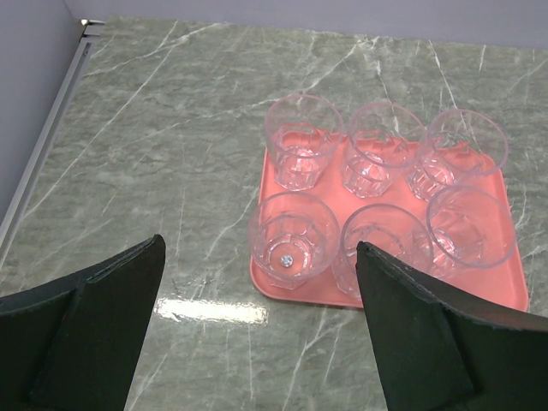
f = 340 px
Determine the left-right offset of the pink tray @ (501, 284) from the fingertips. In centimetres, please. 26.4 centimetres right.
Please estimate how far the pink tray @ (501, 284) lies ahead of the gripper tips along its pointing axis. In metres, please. About 0.094 metres.
